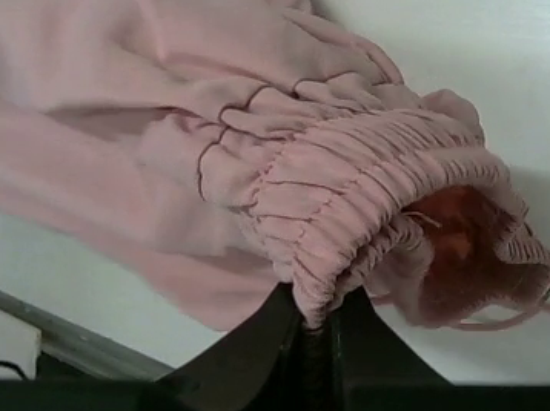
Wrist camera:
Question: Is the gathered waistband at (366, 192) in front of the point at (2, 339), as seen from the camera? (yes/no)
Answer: yes

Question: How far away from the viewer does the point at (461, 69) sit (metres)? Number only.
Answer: 0.398

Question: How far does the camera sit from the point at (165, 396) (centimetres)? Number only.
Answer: 3.5

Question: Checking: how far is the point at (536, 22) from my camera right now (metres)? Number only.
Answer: 0.363

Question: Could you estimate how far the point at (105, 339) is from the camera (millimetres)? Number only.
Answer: 690

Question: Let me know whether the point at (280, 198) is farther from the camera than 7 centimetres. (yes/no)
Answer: yes

